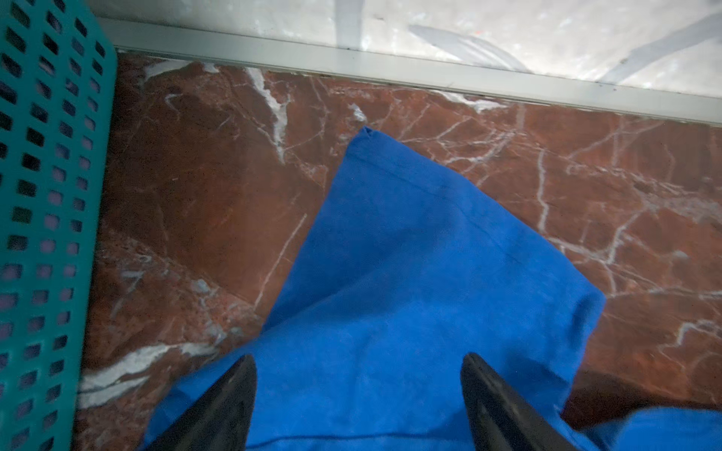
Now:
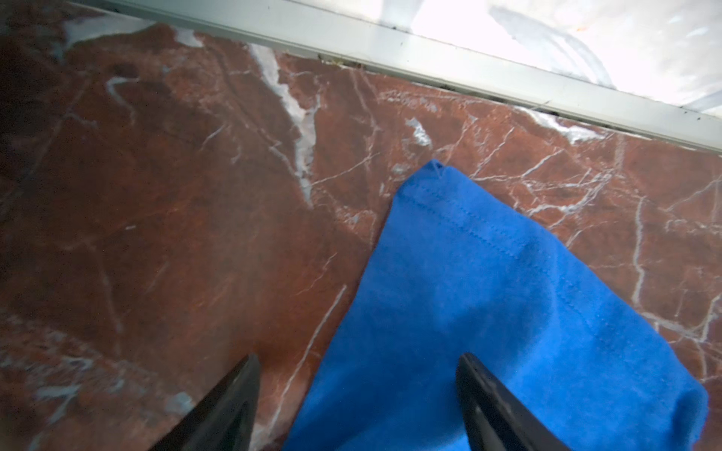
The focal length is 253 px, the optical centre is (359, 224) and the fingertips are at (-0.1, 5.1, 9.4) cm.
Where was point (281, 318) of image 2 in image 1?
[264, 235]
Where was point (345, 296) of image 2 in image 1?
[306, 221]
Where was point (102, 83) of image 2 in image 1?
[163, 98]
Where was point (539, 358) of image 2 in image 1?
[457, 268]
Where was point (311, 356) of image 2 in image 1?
[283, 260]
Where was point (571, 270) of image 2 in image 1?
[480, 203]
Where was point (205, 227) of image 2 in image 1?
[217, 178]
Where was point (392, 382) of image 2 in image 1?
[341, 278]
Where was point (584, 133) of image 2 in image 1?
[489, 104]
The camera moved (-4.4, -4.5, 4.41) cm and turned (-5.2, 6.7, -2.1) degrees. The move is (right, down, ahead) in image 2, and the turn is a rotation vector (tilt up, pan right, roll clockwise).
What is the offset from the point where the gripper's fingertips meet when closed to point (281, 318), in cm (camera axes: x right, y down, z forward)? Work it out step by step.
Same point in image 1: (264, 235)
Lens distortion: small
Without the rotation = (264, 235) rotated by (5.2, -6.7, 2.1) degrees = (228, 208)
Parallax in y = 208 - 318 = -110 px
Pixels from centre = 208 - 224 = -16 px
Depth = (focal length * move down - pixels from centre * move ahead) / parallax = (253 * (-4.5) - (-16) * 4.41) / (-110) = (-1138.5 - (-70.56)) / (-110) = -1067.94 / (-110) = 9.7 cm
Right of the camera ≈ -3.0 cm
Down from the camera ≈ 3.4 cm
Offset = (right, down, depth) - fingertips = (-3.0, 3.4, 9.7) - (-0.1, 5.1, 9.4) = (-2.9, -1.7, 0.3) cm
Between the fingers? maybe
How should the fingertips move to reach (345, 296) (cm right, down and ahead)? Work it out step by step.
Same point in image 1: (306, 221)
Lens distortion: small
Without the rotation = (306, 221) rotated by (5.2, -6.7, 2.1) degrees = (274, 195)
Parallax in y = 195 - 296 = -101 px
Pixels from centre = 195 - 224 = -29 px
Depth = (focal length * move down - pixels from centre * move ahead) / parallax = (253 * (-4.5) - (-29) * 4.41) / (-101) = (-1138.5 - (-127.89)) / (-101) = -1010.61 / (-101) = 10.0 cm
Right of the camera ≈ -0.6 cm
Down from the camera ≈ 2.7 cm
Offset = (right, down, depth) - fingertips = (-0.6, 2.7, 10.0) - (-0.1, 5.1, 9.4) = (-0.5, -2.4, 0.6) cm
Between the fingers? no
